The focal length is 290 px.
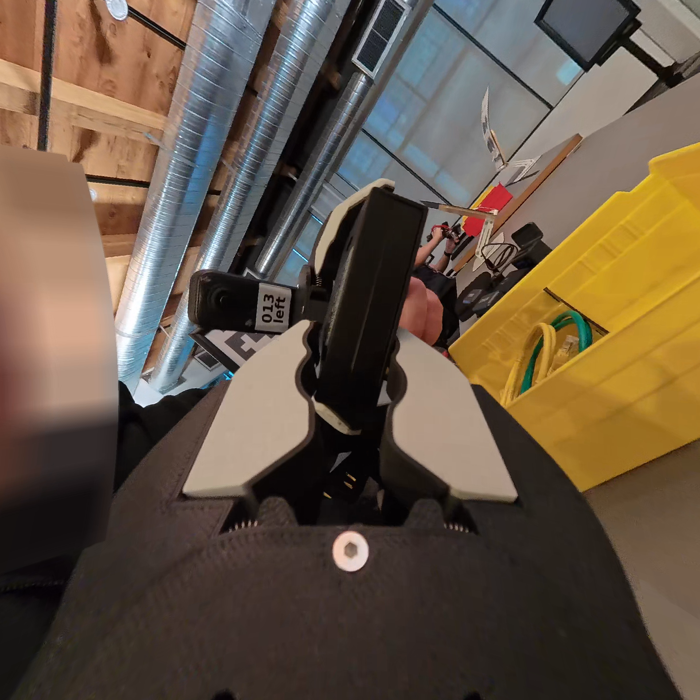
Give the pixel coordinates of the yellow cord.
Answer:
(545,352)

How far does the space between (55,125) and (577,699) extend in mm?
3315

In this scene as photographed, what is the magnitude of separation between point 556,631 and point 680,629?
19.9cm

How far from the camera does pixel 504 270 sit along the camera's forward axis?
0.911 meters

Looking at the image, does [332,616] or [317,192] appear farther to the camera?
[317,192]

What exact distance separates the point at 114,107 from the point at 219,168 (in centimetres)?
134.3

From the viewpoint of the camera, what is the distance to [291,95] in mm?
2724

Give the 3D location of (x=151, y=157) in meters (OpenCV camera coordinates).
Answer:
(-1.906, -1.843, 2.814)

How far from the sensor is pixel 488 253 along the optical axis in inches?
50.20

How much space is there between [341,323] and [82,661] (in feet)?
0.307

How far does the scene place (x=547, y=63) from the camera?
3643 mm

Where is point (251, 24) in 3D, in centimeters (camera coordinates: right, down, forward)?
(-68.9, -228.5, 206.0)

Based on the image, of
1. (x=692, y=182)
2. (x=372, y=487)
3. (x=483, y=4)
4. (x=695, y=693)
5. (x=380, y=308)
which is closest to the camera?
(x=380, y=308)

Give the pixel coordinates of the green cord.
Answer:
[568,322]

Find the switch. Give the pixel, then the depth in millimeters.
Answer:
(371, 303), 110 millimeters

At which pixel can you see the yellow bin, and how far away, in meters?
(606,397), 0.191 meters

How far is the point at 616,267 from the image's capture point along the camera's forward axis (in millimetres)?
320

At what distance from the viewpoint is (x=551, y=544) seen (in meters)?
0.054

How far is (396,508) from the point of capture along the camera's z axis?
0.384 m

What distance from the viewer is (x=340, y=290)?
11.2 cm

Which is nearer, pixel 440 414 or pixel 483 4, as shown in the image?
pixel 440 414
